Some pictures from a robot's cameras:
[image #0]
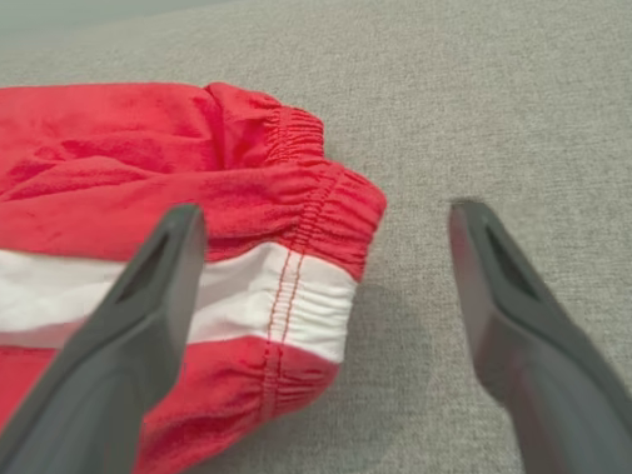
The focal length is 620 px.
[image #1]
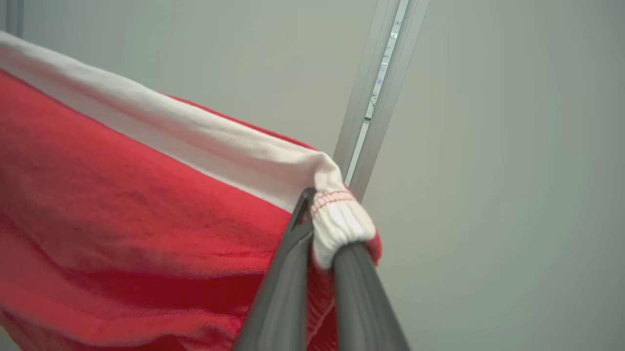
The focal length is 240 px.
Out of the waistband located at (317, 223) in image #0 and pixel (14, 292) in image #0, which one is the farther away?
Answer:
Pixel (14, 292) in image #0.
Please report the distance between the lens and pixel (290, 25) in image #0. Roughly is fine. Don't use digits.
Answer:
Three hundred seventy-six millimetres.
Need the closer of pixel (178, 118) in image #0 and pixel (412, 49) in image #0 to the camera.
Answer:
Pixel (178, 118) in image #0.
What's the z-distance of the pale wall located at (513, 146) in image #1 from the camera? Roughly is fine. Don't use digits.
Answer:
Four hundred eleven millimetres.
